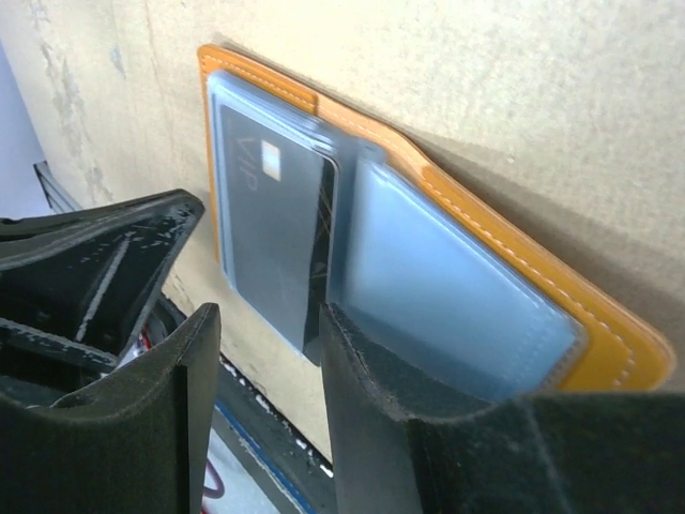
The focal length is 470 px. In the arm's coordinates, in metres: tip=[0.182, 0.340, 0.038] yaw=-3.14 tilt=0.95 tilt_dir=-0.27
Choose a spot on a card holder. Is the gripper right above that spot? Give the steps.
Card holder: pixel (626, 359)
Spot straight below the gripper: (304, 293)
Offset right in the image: about 0.082 m
Offset up in the image: about 0.041 m, ignoring height (the point only appears below the landing spot because of the viewpoint)
Image right, in the arm's axes = (cos(yaw), sin(yaw)) = (cos(-3.14), sin(-3.14)) = (-1.000, -0.002)
Image up, in the arm's axes = (-sin(yaw), cos(yaw)) = (0.002, -1.000)
Move = offset right * image right + offset up * image up = 0.082 * (-1.000, -0.002) + 0.041 * (0.002, -1.000) = (-0.082, -0.041) m
Target = tip + move = (0.182, 0.340) + (-0.082, -0.041) = (0.100, 0.299) m
Length of the move = sqrt((-0.082)^2 + (-0.041)^2) = 0.092 m
Lined up (within 0.02 m)? 0.092 >= 0.02, so no
